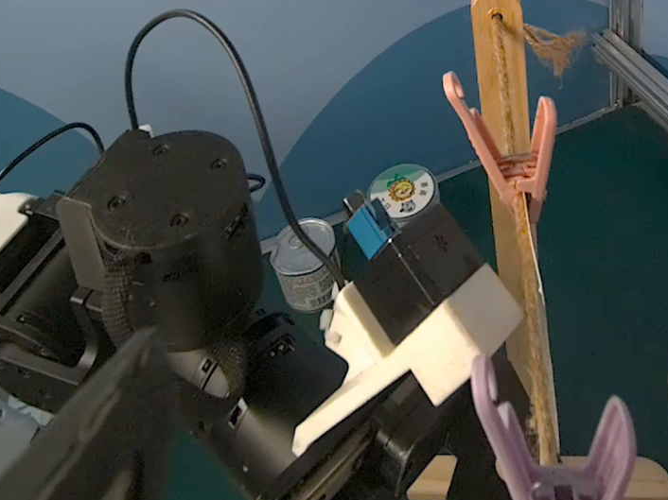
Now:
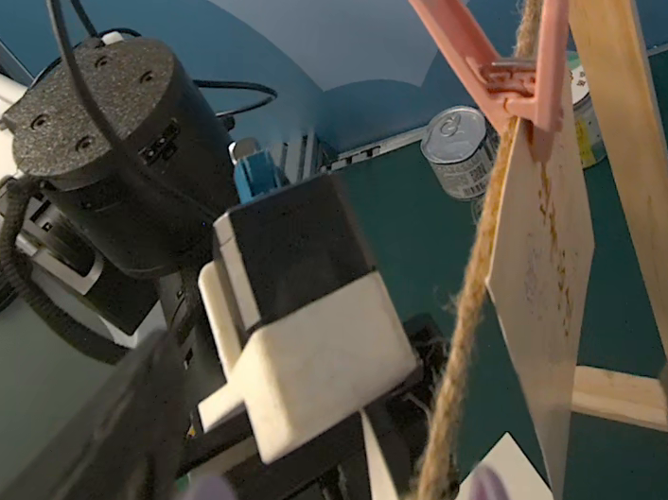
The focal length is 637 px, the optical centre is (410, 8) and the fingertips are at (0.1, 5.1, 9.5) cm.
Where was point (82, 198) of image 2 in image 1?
[168, 270]
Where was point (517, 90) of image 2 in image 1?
[520, 174]
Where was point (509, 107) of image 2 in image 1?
[517, 185]
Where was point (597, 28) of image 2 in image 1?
[523, 138]
